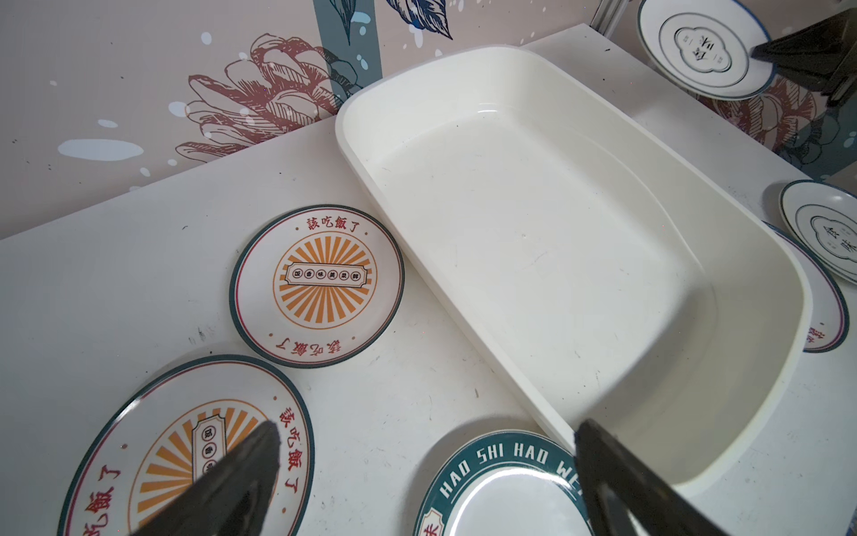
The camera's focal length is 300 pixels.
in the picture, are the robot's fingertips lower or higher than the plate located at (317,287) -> Lower.
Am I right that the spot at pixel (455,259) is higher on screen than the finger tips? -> Yep.
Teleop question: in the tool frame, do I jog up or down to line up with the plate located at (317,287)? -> Down.
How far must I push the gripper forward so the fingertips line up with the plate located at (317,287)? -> 22.6 cm.
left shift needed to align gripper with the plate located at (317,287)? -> Yep.
